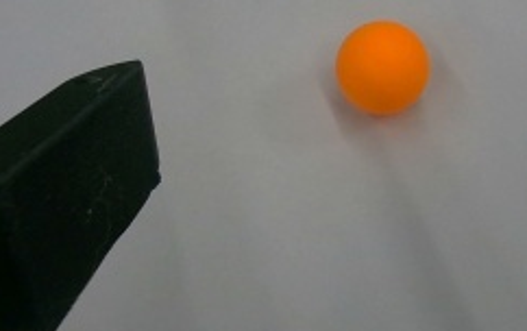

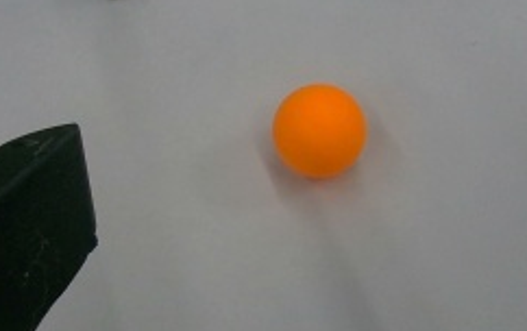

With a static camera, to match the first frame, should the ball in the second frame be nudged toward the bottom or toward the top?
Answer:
toward the top
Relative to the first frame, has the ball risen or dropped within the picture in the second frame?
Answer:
dropped
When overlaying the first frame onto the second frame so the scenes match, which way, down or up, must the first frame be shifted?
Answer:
down
